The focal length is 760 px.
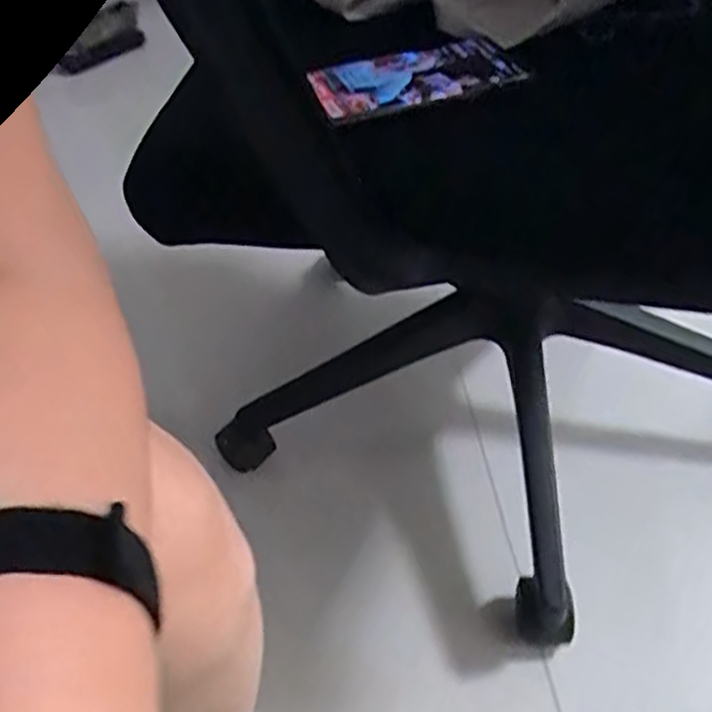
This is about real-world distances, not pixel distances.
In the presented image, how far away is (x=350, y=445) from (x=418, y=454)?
7.3cm

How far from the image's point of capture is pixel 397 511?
0.772 m

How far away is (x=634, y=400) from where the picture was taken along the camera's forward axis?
2.676 feet

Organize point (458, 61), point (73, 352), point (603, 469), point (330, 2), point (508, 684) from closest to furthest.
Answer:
point (73, 352) < point (458, 61) < point (330, 2) < point (508, 684) < point (603, 469)

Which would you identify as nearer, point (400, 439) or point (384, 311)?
point (400, 439)

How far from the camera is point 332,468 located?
804 millimetres

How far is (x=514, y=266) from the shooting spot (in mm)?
684

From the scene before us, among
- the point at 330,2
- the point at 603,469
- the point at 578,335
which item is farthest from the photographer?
the point at 603,469

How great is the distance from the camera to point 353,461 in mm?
799

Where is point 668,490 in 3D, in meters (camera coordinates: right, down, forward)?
(0.339, 0.146, 0.821)

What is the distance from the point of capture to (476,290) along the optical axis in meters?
0.741

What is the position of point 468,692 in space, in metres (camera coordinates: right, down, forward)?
(0.096, 0.287, 0.646)

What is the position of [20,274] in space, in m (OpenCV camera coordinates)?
(-0.102, -0.025, 0.230)

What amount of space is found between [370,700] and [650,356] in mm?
419

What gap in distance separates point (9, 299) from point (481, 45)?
1.246ft

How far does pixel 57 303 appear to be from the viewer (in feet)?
0.772

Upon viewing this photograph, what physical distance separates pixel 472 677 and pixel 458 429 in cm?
26.6

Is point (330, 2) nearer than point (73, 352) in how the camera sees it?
No

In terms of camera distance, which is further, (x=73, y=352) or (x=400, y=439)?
(x=400, y=439)

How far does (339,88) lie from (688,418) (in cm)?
54.0

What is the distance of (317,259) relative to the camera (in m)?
0.974

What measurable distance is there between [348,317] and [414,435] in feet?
0.702

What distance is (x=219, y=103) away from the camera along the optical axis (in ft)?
1.263
